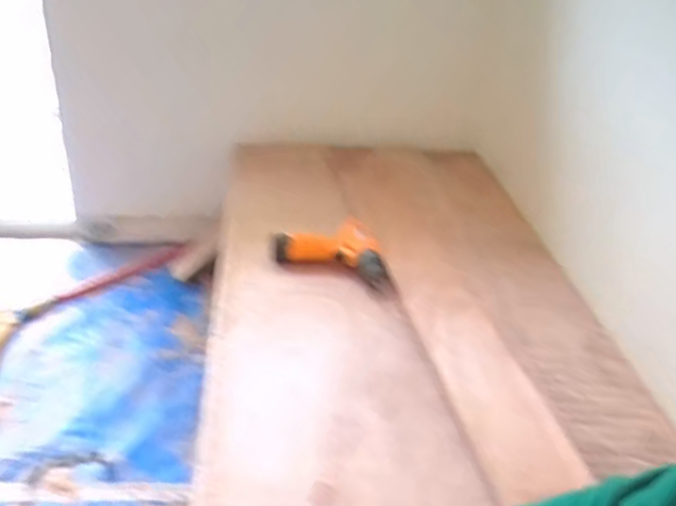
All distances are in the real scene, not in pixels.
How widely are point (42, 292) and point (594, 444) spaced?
4.593ft

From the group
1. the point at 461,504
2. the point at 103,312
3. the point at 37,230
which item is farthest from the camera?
the point at 37,230

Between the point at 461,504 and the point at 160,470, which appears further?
the point at 160,470

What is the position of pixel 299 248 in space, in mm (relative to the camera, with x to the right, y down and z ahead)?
(-72, -8, 1228)

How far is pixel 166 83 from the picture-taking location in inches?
63.36

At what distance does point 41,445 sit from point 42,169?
84.7 cm

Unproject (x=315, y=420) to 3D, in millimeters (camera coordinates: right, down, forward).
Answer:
(-31, 234, 908)

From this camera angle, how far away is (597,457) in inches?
35.43

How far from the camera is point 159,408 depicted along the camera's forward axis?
136.1 cm

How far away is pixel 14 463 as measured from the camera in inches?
47.59

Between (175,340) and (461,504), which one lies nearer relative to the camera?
(461,504)

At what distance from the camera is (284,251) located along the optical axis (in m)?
1.23

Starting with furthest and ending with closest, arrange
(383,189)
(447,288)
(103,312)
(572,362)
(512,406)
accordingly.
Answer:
1. (103,312)
2. (383,189)
3. (447,288)
4. (572,362)
5. (512,406)

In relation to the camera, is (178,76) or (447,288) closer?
(447,288)

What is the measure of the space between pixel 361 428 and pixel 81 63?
125.6cm

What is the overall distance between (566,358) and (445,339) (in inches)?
8.49

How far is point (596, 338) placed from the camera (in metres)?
1.12

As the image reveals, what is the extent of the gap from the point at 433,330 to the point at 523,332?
7.94 inches

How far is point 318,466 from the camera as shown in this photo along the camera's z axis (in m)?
0.85

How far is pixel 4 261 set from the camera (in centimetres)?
179.6

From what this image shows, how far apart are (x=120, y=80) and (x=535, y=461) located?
134.5 centimetres

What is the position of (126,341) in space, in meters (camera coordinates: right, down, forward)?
(-0.497, 0.208, 1.535)

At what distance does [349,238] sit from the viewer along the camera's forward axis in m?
1.25
